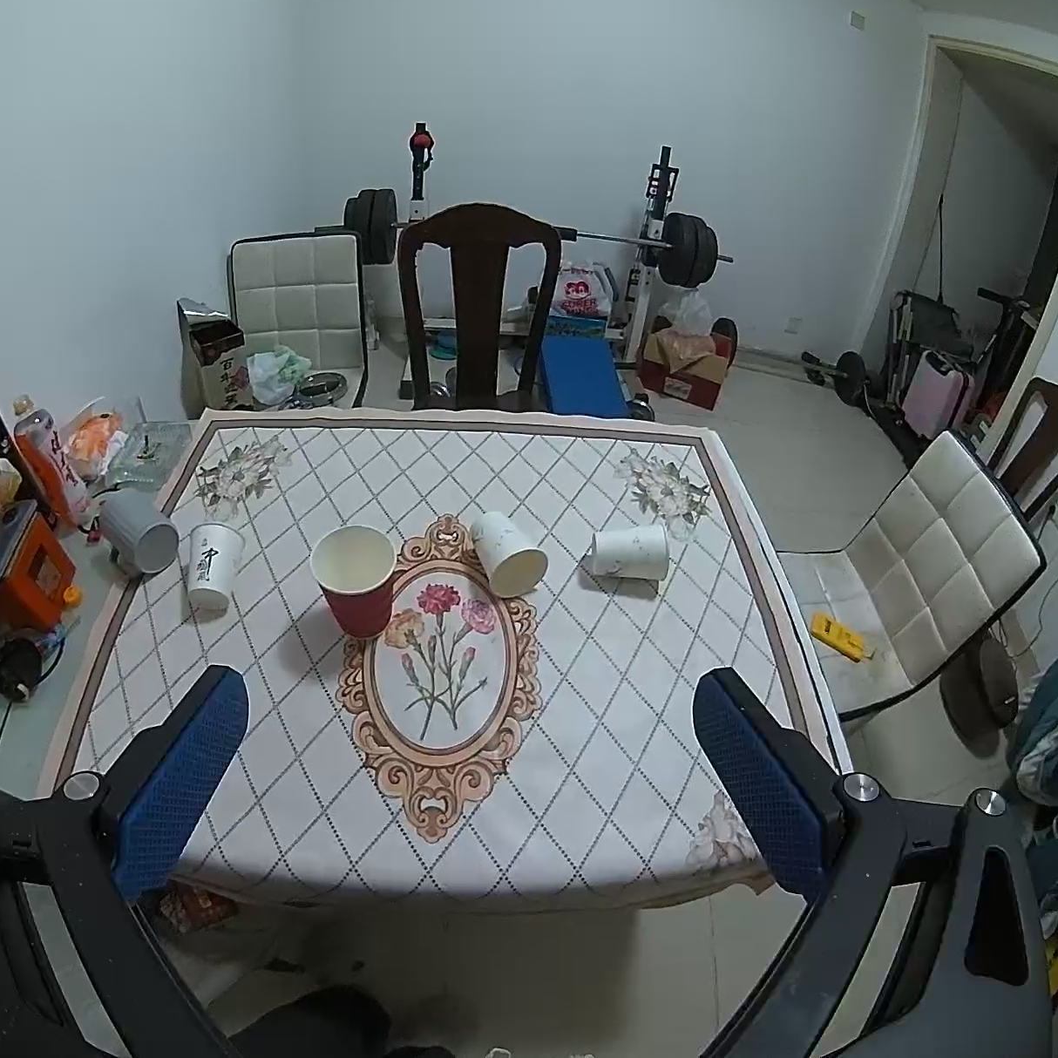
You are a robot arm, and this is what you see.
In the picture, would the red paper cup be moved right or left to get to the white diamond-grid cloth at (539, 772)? Right.
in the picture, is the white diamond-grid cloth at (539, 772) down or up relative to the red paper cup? Down.
